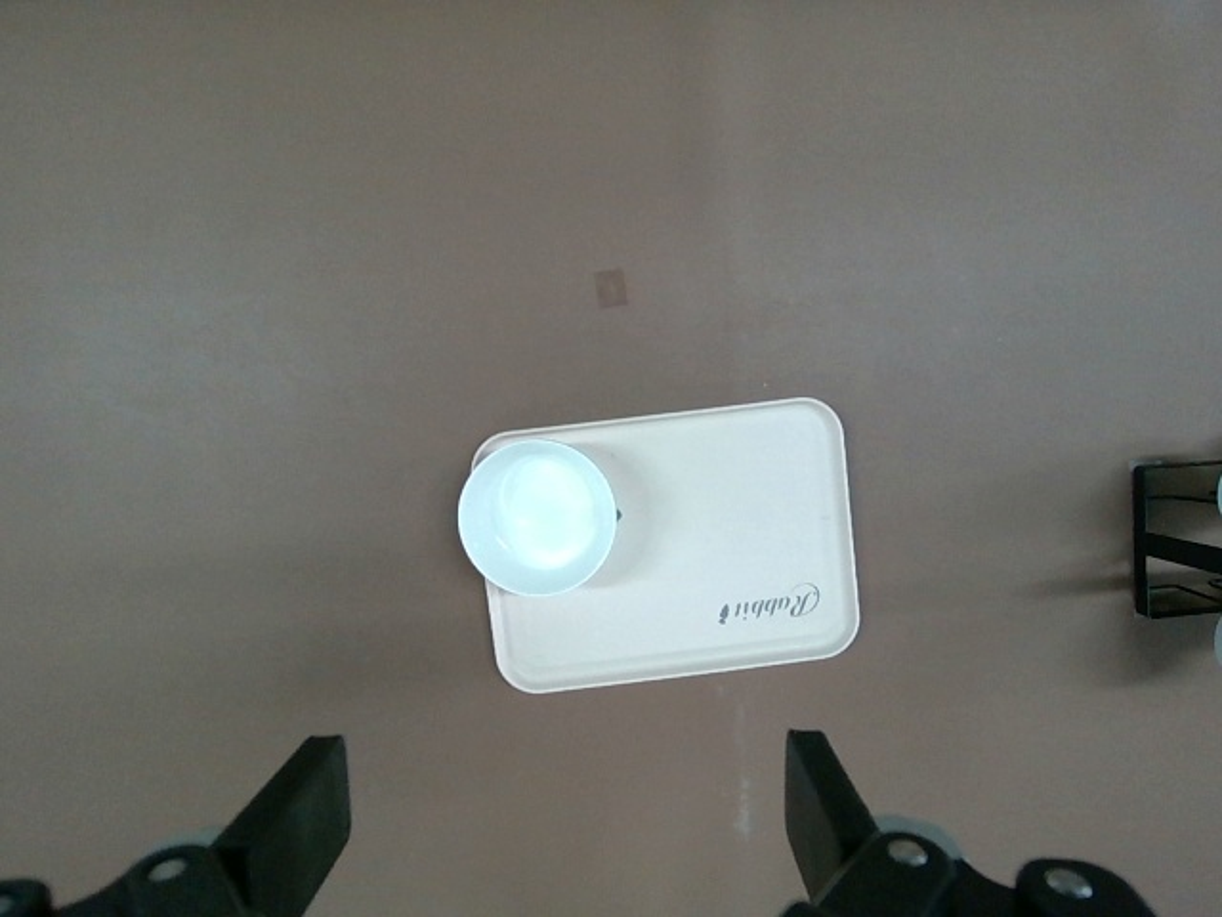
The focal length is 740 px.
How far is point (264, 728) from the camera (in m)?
0.621
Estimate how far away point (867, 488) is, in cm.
61.7
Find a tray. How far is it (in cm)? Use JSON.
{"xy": [726, 572], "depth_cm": 61.8}
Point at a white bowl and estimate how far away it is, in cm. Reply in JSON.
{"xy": [539, 514], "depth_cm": 59.3}
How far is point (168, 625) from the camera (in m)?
0.613
